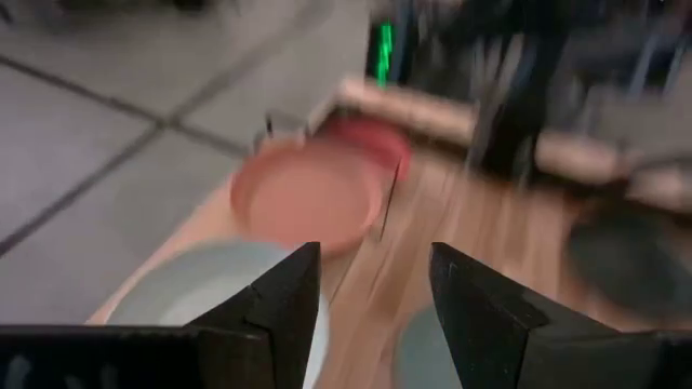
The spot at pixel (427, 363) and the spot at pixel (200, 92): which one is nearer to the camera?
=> The spot at pixel (427, 363) is closest.
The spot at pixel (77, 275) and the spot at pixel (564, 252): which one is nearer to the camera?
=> The spot at pixel (564, 252) is closest.
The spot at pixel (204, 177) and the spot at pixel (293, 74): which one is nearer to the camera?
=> The spot at pixel (204, 177) is closest.
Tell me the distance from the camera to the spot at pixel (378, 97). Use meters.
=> Somewhere near 0.87 m.
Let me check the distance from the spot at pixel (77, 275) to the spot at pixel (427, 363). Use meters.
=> Straight line: 1.56 m.
